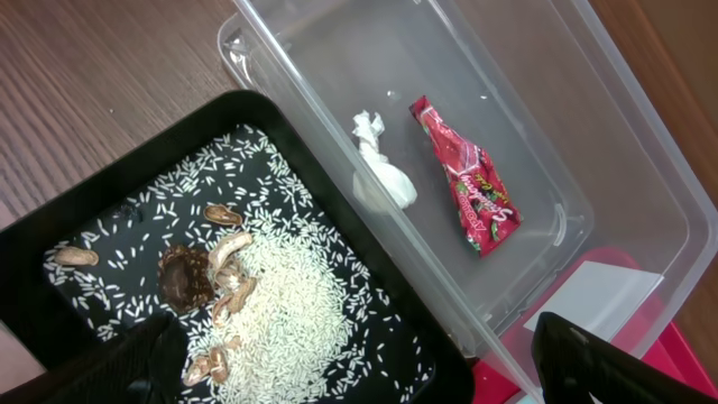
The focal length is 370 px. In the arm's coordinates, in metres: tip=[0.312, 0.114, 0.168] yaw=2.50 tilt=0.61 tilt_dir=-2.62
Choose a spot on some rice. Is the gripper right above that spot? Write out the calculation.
Rice: pixel (281, 303)
Going straight down, the gripper lands at: (292, 272)
Error right in the picture ≈ -0.007 m
Error up in the picture ≈ -0.022 m
Picture right, in the arm's axes = (cos(yaw), sin(yaw)) = (cos(2.50), sin(2.50)) = (-0.801, 0.598)
Picture up, in the arm's axes = (-sin(yaw), cos(yaw)) = (-0.598, -0.801)
Move = error right × picture right + error up × picture up = -0.007 × (-0.801, 0.598) + (-0.022) × (-0.598, -0.801) = (0.019, 0.013) m
Target = tip + move = (0.312, 0.114) + (0.019, 0.013) = (0.331, 0.127) m
Distance to move = √(0.019² + 0.013²) = 0.023 m
Lined up (within 0.02 m)? 0.023 ≥ 0.02, so no
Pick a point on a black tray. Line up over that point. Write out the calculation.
Black tray: pixel (135, 168)
Going straight down, the gripper lands at: (292, 272)
Error right in the picture ≈ -0.100 m
Error up in the picture ≈ 0.067 m
Picture right, in the arm's axes = (cos(yaw), sin(yaw)) = (cos(2.50), sin(2.50)) = (-0.801, 0.598)
Picture up, in the arm's axes = (-sin(yaw), cos(yaw)) = (-0.598, -0.801)
Move = error right × picture right + error up × picture up = -0.100 × (-0.801, 0.598) + 0.067 × (-0.598, -0.801) = (0.040, -0.113) m
Target = tip + move = (0.312, 0.114) + (0.040, -0.113) = (0.352, 0.001) m
Distance to move = √(0.040² + (-0.113)²) = 0.120 m
Lined up before moving (within 0.02 m)? 0.120 ≥ 0.02, so no
